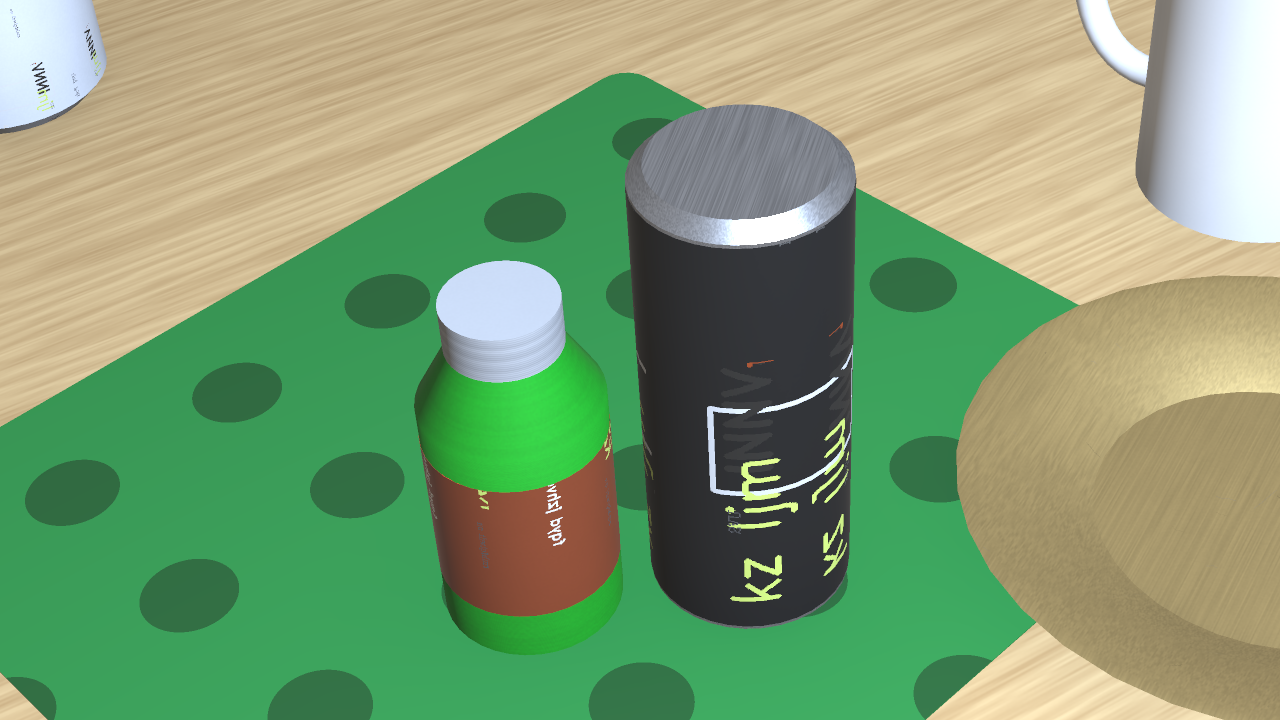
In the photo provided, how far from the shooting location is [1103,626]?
53.1 cm

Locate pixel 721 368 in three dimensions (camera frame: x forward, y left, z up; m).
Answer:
(0.491, -0.019, -0.002)

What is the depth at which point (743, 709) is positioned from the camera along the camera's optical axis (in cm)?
53.4

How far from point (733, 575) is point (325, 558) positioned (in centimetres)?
11.9

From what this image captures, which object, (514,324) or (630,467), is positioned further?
(630,467)

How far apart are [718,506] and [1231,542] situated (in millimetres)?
145

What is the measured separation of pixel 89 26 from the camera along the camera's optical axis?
747 millimetres

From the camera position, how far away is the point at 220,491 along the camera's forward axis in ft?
1.98

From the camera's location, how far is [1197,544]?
0.56 m

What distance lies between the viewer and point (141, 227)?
2.301 ft

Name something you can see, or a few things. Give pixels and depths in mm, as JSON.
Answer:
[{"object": "bottle", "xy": [519, 465], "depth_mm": 506}]

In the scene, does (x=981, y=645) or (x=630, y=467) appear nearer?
(x=981, y=645)

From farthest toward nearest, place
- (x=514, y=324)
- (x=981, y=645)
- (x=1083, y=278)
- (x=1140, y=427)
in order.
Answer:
(x=1083, y=278) > (x=1140, y=427) > (x=981, y=645) > (x=514, y=324)

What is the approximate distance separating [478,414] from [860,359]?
16.6 centimetres

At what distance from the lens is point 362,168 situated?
72.0cm

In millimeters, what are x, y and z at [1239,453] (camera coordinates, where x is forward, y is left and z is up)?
(588, -167, -26)

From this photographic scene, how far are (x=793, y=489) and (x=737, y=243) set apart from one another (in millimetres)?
79

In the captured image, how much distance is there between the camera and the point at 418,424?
518mm
